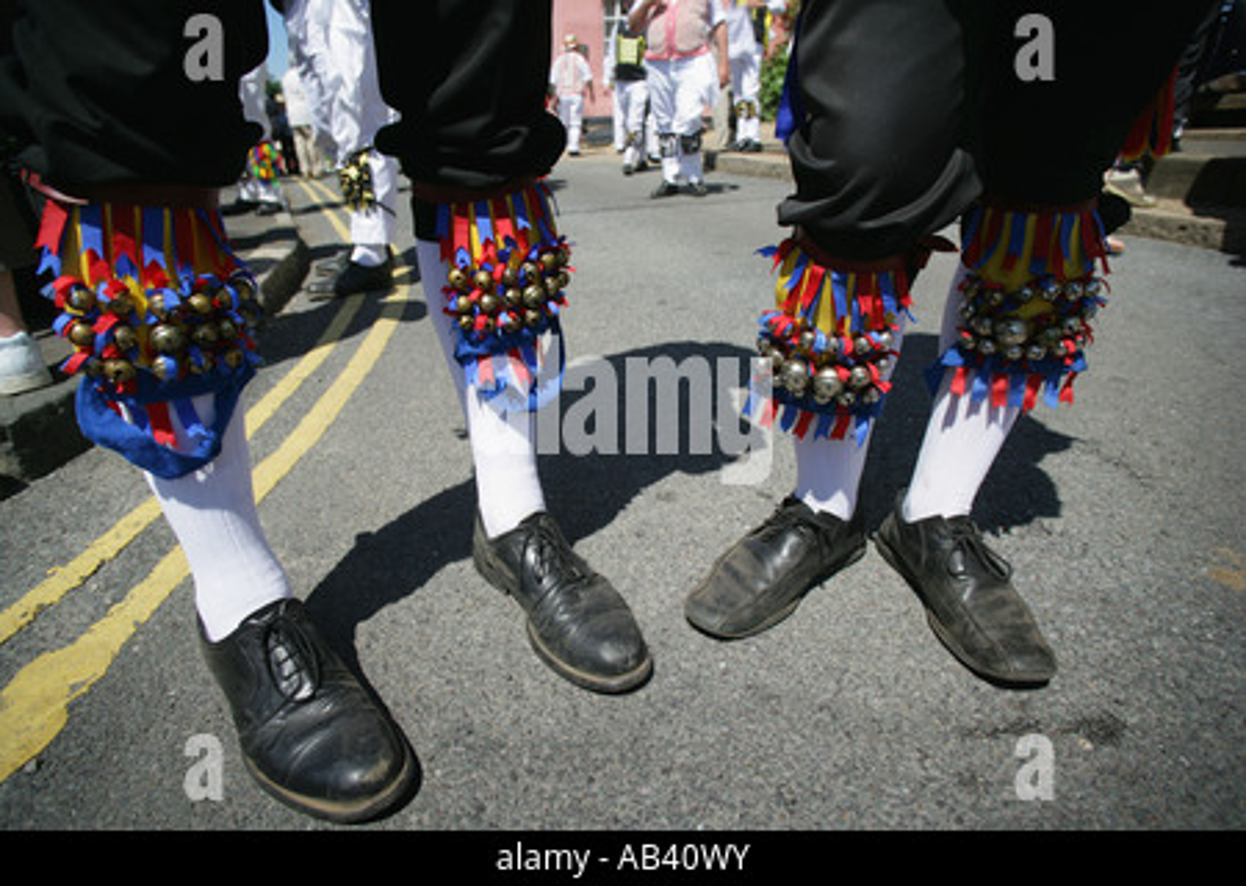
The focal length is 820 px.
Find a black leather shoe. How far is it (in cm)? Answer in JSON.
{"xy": [308, 718], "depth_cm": 78.9}
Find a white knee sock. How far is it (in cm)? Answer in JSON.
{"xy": [485, 422], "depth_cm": 93.3}
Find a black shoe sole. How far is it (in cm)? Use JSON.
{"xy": [948, 635], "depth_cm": 90.3}
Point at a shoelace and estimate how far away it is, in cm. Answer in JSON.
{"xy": [292, 660], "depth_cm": 82.4}
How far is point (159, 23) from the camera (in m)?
0.624
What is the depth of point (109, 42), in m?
0.619
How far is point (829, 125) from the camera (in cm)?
75.5
